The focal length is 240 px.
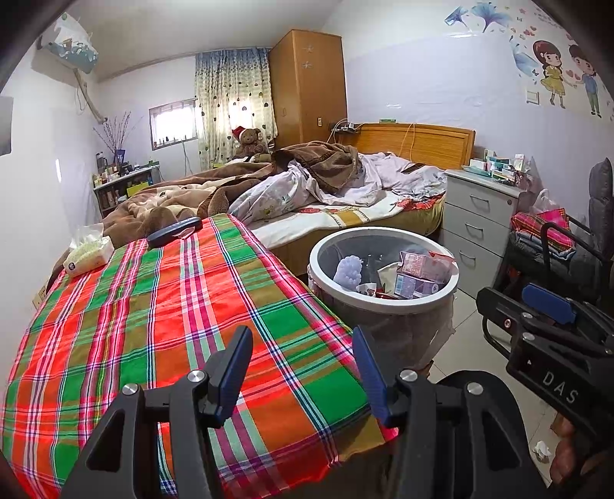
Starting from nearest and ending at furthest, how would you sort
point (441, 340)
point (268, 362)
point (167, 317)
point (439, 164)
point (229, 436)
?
1. point (229, 436)
2. point (268, 362)
3. point (167, 317)
4. point (441, 340)
5. point (439, 164)

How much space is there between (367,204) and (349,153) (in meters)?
0.408

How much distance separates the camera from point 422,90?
120.2 cm

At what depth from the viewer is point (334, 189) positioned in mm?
1069

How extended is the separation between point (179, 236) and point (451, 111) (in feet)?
5.637

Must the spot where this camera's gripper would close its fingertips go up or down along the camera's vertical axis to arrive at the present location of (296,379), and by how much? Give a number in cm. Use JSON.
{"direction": "down", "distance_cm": 6.5}

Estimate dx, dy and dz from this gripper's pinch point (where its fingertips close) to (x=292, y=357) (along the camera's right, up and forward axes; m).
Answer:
(-0.011, -0.051, 0.087)

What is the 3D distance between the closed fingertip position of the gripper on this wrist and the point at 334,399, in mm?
92

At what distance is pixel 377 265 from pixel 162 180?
2768 millimetres

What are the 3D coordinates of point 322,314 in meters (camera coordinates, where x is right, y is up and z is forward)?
(0.022, -0.052, 0.268)

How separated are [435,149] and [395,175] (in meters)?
0.431

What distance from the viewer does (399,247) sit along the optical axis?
44.5cm

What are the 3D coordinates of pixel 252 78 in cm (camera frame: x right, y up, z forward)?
(-61.4, 227.5, 208.7)

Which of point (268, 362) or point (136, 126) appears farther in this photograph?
point (136, 126)

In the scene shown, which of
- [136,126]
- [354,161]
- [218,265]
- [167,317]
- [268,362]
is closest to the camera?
[268,362]

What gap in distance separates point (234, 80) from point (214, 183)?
200.6 cm

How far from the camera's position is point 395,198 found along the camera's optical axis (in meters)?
1.055

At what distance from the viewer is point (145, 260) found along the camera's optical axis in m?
0.421

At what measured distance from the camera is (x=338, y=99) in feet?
6.446

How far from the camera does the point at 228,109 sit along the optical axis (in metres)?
2.206

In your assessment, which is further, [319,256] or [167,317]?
[319,256]

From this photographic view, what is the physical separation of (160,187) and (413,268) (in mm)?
1858

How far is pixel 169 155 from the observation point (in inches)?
86.84

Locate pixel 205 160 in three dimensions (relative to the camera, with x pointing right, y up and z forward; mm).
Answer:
(-1157, 1265, 2377)

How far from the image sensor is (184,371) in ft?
0.663

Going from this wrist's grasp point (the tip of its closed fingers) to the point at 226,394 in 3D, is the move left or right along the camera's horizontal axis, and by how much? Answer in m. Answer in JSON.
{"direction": "left", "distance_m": 0.028}

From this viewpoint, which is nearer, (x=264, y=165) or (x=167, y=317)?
(x=167, y=317)
